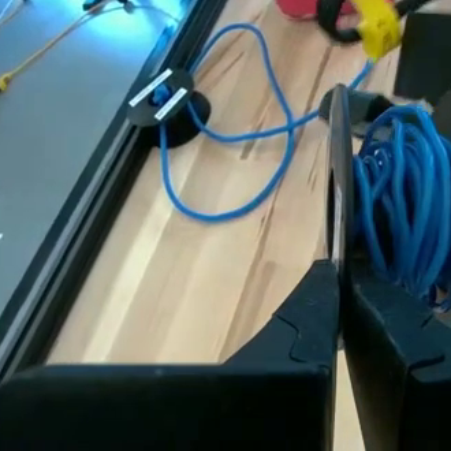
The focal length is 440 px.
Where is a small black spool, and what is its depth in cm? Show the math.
Pixel: (168, 114)
Edge pixels: (149, 84), (193, 137)
Size in pixels = √((193 − 149)² + (137 − 84)²) = 69 px
Actual size ≈ 6.4 cm
Distance from the camera = focal length × actual size / size in pixels = 440 × 6.4 / 69 = 40.8 cm
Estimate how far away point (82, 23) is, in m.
2.578
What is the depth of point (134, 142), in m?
0.401
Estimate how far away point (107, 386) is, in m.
0.035
